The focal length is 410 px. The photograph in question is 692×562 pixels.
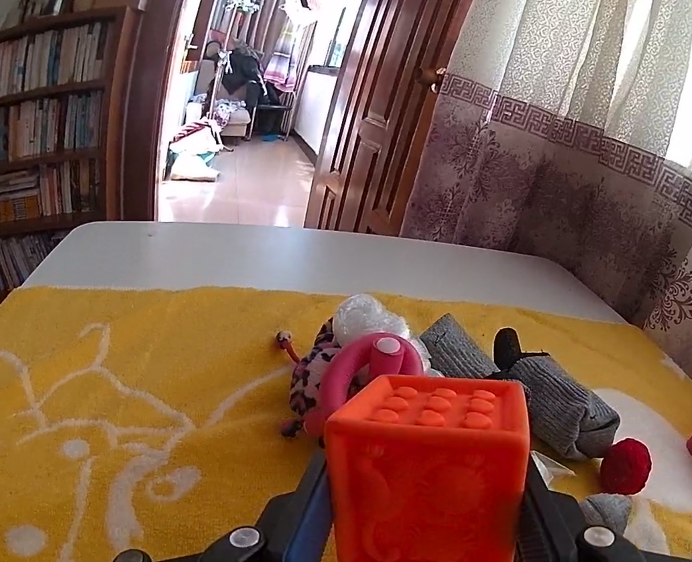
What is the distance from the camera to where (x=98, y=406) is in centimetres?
22.2

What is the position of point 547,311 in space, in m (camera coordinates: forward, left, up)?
(0.461, -0.249, -0.033)

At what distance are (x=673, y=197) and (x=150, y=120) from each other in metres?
1.652

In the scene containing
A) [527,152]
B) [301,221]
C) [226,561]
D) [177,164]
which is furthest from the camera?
[177,164]

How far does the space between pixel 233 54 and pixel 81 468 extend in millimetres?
4541

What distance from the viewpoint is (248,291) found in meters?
0.375

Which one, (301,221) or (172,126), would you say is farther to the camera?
(172,126)

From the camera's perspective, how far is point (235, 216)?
2.432 m

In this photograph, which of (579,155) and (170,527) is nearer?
(170,527)

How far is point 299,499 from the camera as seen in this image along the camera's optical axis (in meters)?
0.085

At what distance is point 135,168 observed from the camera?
4.812ft

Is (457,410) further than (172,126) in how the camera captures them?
No

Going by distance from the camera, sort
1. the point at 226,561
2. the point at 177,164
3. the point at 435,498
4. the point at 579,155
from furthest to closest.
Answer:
the point at 177,164
the point at 579,155
the point at 435,498
the point at 226,561

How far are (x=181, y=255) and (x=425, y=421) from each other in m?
0.402

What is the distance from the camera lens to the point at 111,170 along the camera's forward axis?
131.6 centimetres

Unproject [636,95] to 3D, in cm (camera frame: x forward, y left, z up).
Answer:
(44.9, -40.3, 30.3)

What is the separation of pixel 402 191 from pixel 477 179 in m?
0.470

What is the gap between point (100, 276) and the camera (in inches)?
14.45

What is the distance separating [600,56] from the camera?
48.3cm

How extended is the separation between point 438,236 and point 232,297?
2.037 ft

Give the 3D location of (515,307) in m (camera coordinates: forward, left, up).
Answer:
(0.452, -0.199, -0.028)

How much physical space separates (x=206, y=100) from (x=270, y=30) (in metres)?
1.050

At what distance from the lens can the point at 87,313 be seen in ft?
1.000
